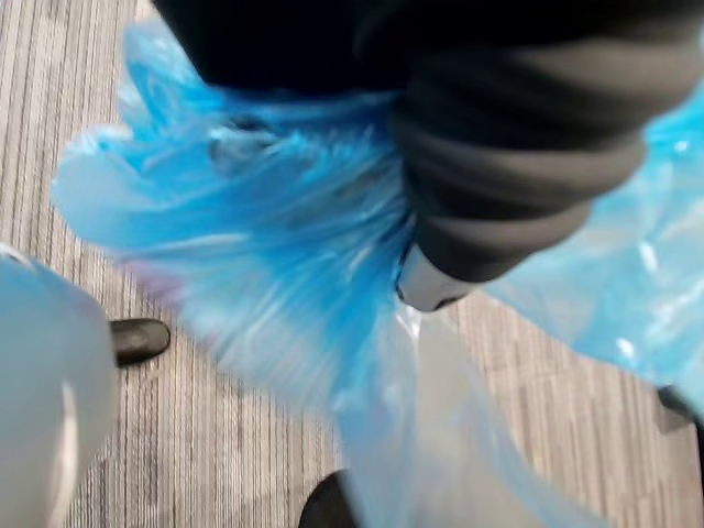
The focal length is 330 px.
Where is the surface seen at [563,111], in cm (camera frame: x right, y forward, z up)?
(2.5, 4.1, 2.0)

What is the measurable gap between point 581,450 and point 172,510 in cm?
123.0

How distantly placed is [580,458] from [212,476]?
1.18 m

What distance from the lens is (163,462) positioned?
20.78 inches

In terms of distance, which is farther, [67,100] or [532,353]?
[532,353]

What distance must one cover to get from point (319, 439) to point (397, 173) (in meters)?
0.68

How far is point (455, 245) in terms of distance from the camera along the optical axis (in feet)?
0.21

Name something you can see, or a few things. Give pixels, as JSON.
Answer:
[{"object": "blue bag", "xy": [275, 253]}]

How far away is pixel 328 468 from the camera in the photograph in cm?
65.3

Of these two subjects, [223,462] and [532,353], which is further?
[532,353]

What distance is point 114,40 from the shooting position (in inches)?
21.49

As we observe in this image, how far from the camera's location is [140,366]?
51.5 centimetres

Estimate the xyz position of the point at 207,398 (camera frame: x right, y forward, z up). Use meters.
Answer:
(-0.261, 0.562, -0.213)

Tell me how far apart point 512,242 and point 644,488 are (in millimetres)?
1878

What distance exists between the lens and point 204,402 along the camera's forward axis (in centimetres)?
55.8

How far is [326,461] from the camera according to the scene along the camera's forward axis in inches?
25.68

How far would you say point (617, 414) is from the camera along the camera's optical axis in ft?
4.17

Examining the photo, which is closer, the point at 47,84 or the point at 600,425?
the point at 47,84
